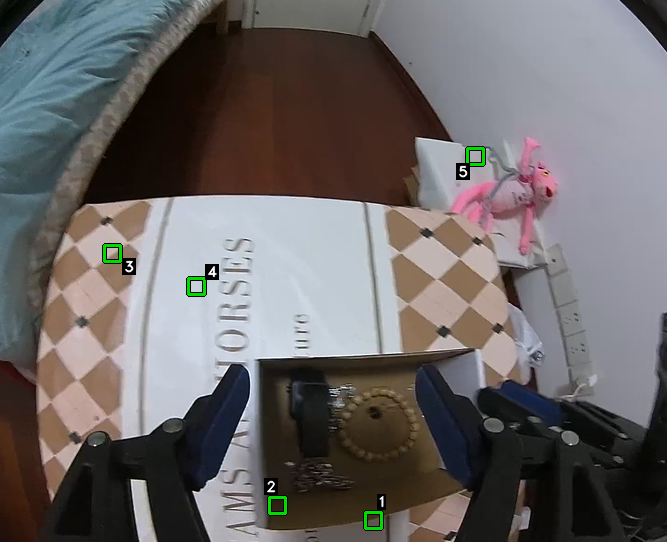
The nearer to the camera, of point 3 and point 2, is point 2.
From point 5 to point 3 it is 972mm.
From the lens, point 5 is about 807mm away.
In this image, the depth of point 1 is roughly 191mm.
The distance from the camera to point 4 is 251mm.
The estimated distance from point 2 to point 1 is 102mm.
